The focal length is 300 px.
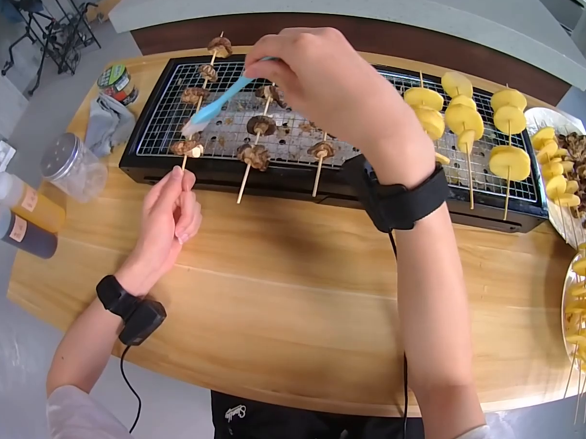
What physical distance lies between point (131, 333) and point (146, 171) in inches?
9.19

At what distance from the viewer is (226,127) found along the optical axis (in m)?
0.44

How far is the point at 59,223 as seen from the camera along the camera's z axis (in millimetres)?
407

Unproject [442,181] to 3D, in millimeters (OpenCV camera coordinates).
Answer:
(109, -28, 196)

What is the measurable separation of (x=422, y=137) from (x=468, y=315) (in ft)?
0.53

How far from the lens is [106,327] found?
29.6 cm

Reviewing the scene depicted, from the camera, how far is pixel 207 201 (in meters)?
0.40

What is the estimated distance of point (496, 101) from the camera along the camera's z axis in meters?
0.34

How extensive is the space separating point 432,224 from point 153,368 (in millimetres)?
359

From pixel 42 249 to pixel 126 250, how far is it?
0.21m

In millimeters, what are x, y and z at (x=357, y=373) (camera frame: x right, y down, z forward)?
(76, 177, 306)

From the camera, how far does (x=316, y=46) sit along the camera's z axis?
0.572ft

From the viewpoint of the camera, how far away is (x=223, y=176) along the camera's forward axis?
14.72 inches

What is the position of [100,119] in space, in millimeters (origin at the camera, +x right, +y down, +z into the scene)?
(-370, -199, 466)

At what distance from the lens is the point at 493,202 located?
309 millimetres

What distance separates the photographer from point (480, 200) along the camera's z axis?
0.31 meters

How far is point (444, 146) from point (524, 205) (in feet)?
0.51
